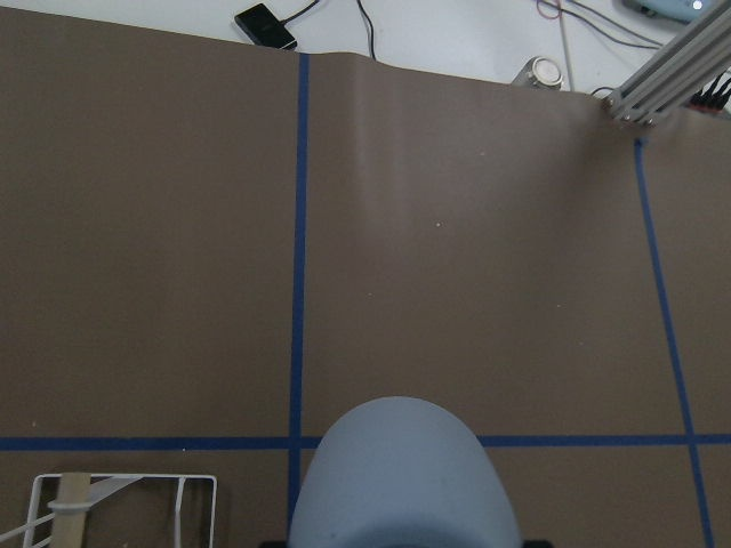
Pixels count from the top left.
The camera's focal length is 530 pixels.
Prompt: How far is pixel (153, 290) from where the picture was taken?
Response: About 46.1 cm.

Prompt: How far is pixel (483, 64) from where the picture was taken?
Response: About 73.6 cm.

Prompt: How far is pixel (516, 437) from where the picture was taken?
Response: About 49.6 cm.

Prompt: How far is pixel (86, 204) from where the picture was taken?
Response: About 46.8 cm.

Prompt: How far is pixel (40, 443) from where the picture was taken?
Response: About 40.9 cm.

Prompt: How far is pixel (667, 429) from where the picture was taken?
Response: About 53.4 cm.

